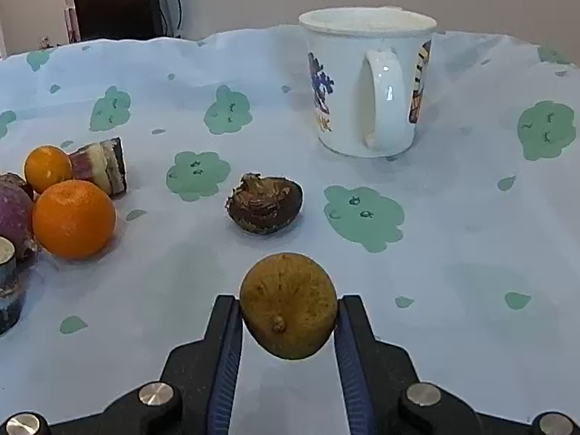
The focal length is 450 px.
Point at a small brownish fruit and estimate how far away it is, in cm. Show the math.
Position in the image: (285, 295)
Endpoints: (288, 253), (288, 359)
Span in pixels = 359 − 253 = 106 px
Physical span ≈ 2.8 cm
Distance from the camera = focal length × physical span ÷ span in pixels = 450 × 2.8 ÷ 106 = 11.9 cm
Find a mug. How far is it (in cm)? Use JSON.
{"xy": [370, 53], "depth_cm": 26.7}
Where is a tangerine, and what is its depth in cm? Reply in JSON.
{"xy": [75, 216], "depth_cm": 21.5}
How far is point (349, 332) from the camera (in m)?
0.103
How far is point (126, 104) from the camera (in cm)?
41.7
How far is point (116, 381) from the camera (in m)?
0.159
